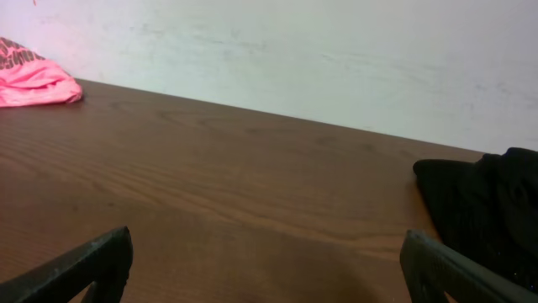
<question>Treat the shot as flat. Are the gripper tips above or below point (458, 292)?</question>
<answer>above</answer>
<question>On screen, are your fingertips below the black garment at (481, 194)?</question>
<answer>yes</answer>
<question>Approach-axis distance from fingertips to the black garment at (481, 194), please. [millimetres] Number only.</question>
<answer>196</answer>
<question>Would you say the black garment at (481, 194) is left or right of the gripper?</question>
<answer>right</answer>
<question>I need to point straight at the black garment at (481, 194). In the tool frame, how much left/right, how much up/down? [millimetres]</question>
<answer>right: 250 / down: 107</answer>
